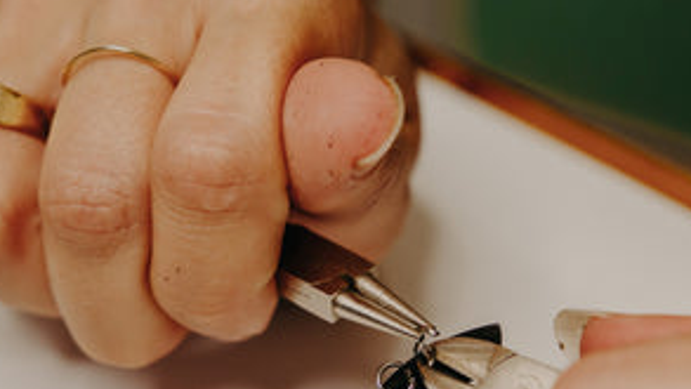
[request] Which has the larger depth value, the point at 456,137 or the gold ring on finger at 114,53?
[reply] The point at 456,137
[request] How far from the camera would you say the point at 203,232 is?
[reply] 224 mm
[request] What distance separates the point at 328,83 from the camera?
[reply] 224 mm
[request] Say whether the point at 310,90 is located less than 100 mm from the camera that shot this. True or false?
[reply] False
